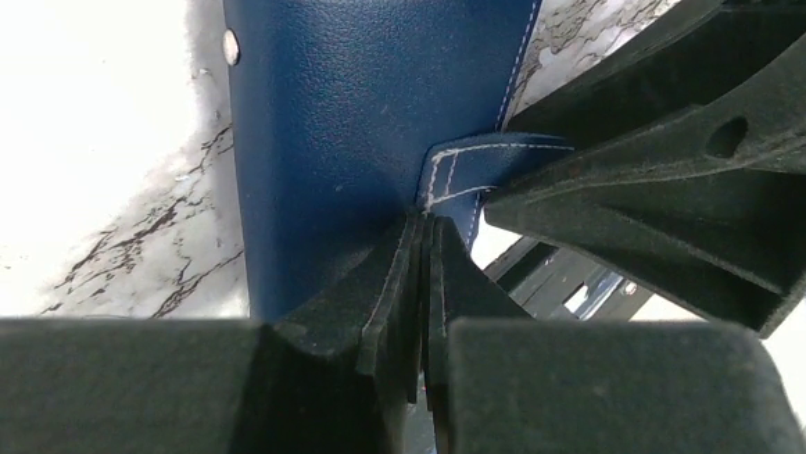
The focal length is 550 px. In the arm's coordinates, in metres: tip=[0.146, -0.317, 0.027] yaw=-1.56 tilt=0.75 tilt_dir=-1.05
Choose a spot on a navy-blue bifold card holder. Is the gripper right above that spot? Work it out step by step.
Navy-blue bifold card holder: pixel (378, 45)
Where the gripper would land: (387, 199)
Offset right in the picture ≈ -0.014 m
Offset up in the picture ≈ 0.056 m
Picture right, in the arm's axes = (cos(yaw), sin(yaw)) = (cos(-1.56), sin(-1.56)) = (0.011, -1.000)
Picture up, in the arm's axes = (-sin(yaw), cos(yaw)) = (1.000, 0.011)
Move = offset right × picture right + offset up × picture up = -0.014 × (0.011, -1.000) + 0.056 × (1.000, 0.011) = (0.056, 0.015) m
New position = tip + move = (0.146, -0.317) + (0.056, 0.015) = (0.202, -0.302) m
Length of the move = √(0.056² + 0.015²) = 0.058 m
Lined up (within 0.02 m)? 0.058 ≥ 0.02, so no
